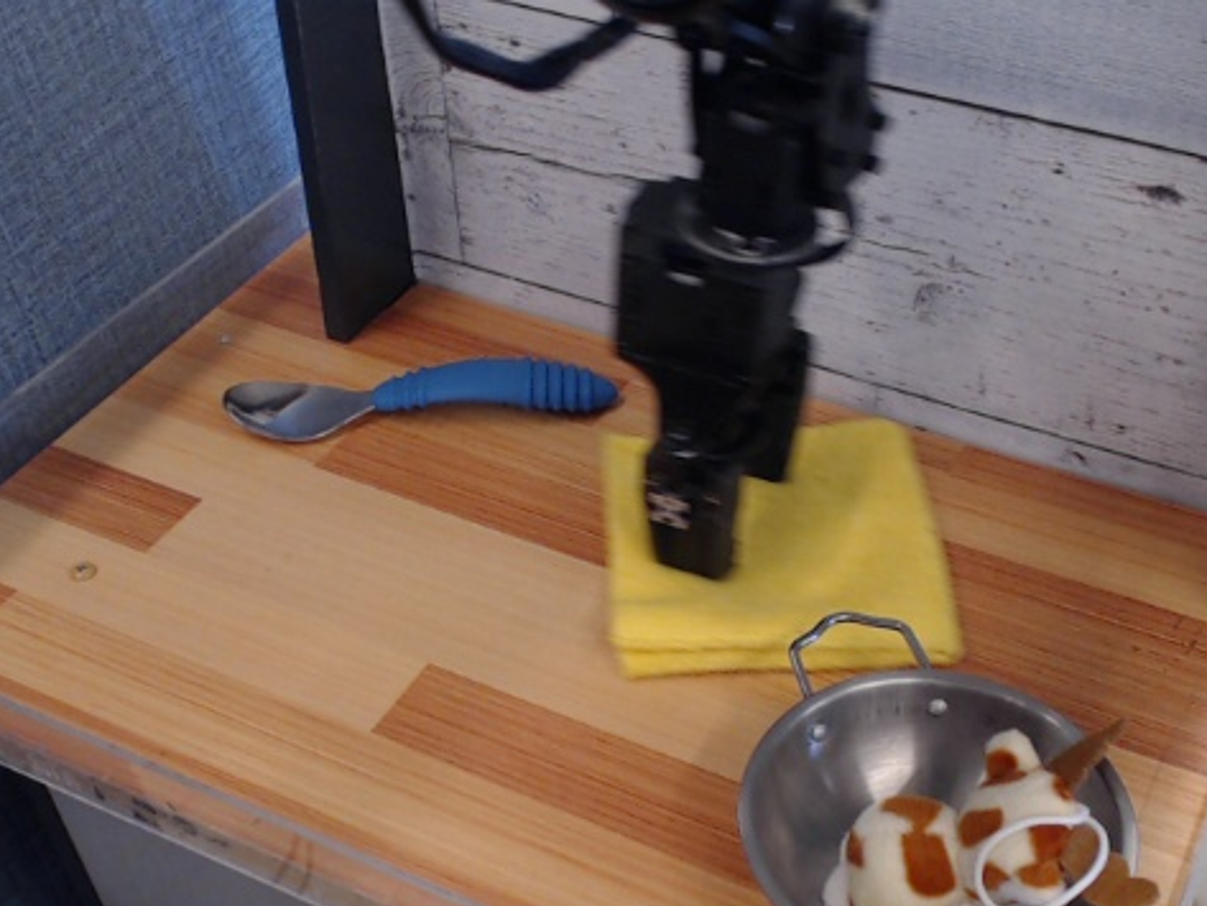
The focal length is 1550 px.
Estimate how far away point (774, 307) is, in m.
0.449
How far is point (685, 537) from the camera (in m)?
0.484
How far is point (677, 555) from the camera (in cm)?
49.0
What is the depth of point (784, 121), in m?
0.411
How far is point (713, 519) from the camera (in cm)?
46.3
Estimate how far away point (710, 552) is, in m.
0.475
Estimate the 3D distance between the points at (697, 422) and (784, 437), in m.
0.082
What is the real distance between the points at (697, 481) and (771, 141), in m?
0.098
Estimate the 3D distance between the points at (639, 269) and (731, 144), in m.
0.049
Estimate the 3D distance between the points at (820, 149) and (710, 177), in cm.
3.4
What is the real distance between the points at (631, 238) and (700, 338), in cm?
3.5
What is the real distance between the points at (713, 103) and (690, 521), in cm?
12.6
